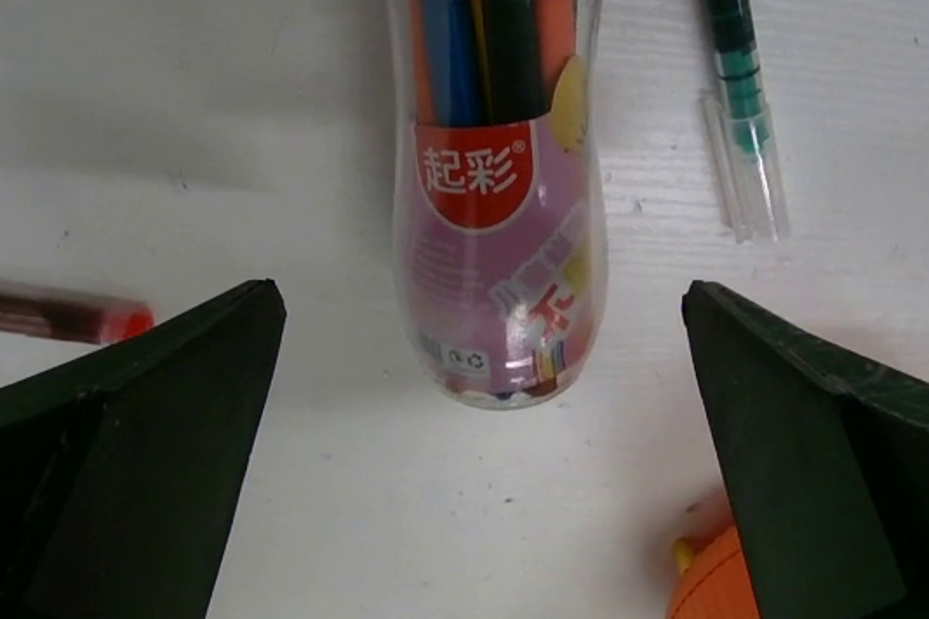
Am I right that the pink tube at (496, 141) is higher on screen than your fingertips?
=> yes
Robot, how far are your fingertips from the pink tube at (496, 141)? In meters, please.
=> 0.039
